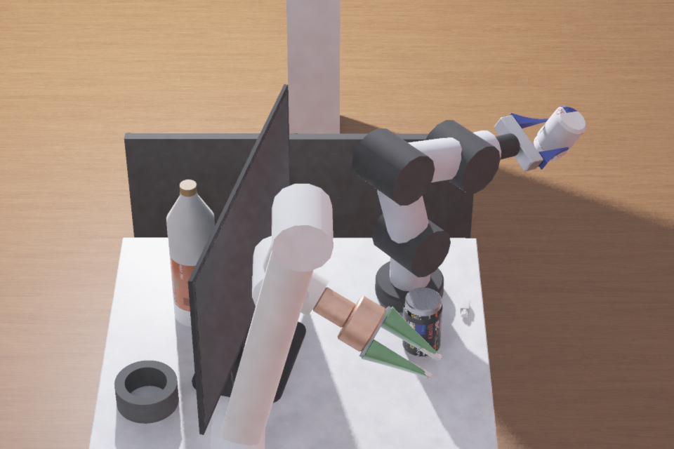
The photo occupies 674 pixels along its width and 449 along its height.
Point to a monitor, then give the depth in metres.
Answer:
(232,269), 2.748 metres

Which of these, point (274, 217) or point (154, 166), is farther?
point (154, 166)

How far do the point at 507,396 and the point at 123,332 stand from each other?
1258mm

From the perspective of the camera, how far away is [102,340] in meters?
4.123

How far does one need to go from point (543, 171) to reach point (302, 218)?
246.5 cm

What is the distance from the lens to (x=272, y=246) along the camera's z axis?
7.604 feet

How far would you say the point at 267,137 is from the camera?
2.840m

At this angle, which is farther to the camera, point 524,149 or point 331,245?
point 524,149

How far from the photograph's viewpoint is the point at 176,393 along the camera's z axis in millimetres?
2883

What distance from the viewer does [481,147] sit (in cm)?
298.8

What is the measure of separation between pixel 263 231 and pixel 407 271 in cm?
30.9

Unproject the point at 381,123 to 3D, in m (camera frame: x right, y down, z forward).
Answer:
(0.135, -0.307, 4.863)

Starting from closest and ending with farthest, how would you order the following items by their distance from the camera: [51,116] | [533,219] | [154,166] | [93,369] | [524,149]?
[524,149], [154,166], [93,369], [533,219], [51,116]

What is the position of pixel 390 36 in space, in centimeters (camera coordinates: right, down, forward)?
(17.3, -61.5, 523.8)

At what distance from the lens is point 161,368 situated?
290.8cm

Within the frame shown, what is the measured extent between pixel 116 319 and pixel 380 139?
2.079ft

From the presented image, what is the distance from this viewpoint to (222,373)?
279.6cm

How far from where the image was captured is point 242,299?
2852 mm
